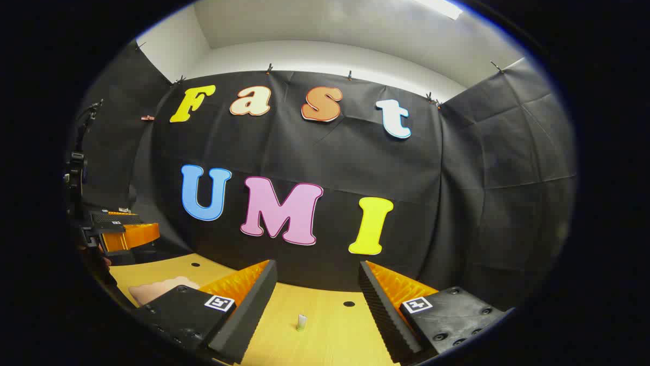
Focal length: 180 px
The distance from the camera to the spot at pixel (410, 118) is 77.8 cm.
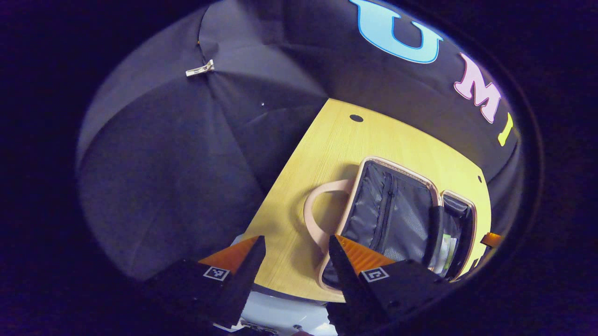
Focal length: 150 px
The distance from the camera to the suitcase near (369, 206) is 24.9 cm.
